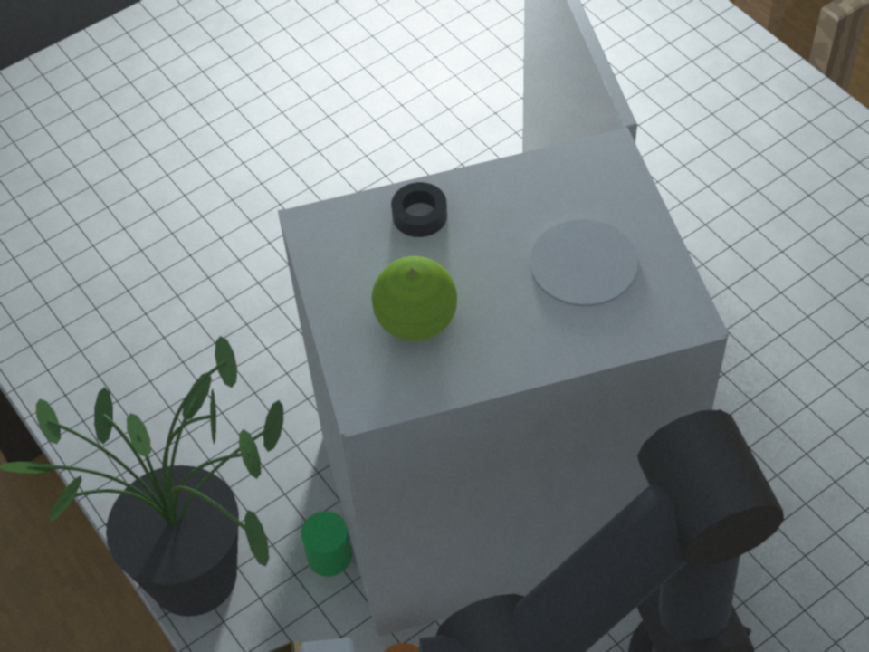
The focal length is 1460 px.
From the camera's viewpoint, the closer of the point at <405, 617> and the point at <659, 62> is the point at <405, 617>.
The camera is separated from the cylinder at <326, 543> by 5 ft.
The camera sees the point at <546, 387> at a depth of 4 ft.
